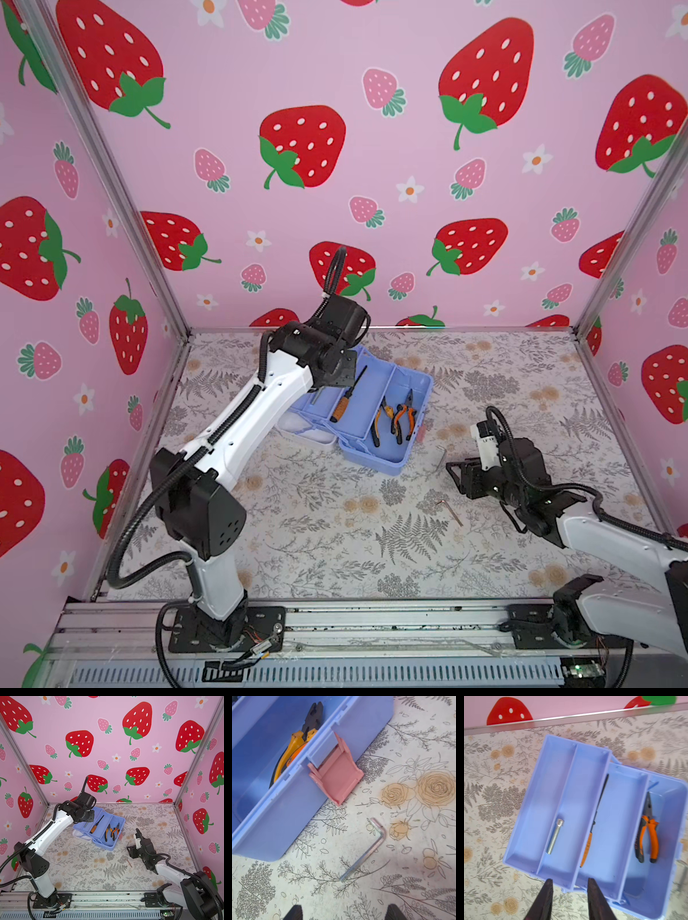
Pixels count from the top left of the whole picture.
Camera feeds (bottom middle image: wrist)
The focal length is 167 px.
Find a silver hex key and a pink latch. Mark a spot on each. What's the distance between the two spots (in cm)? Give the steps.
Silver hex key: at (363, 858), depth ≈ 16.5 cm
Pink latch: at (335, 778), depth ≈ 18.1 cm
Gap across the image ≈ 8.3 cm
Depth gap = 18.1 - 16.5 = 1.6 cm
Straight-line distance = √(gap across the image² + depth gap²) = √(8.3² + 1.6²) = 8.5 cm
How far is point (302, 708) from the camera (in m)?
0.264
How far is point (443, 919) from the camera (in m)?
0.130
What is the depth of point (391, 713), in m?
0.217
